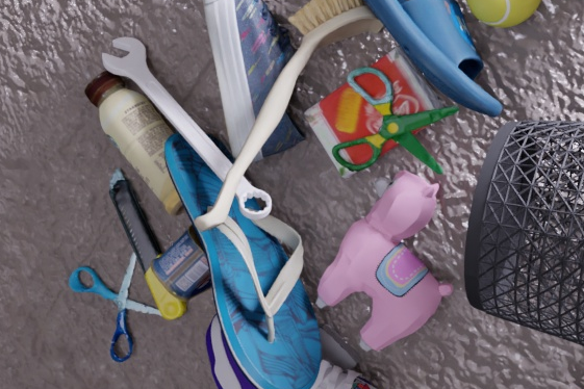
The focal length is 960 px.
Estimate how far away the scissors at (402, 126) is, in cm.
86.9
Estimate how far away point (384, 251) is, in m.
0.870
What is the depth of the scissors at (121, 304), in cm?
106.1
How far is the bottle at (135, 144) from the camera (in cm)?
98.5
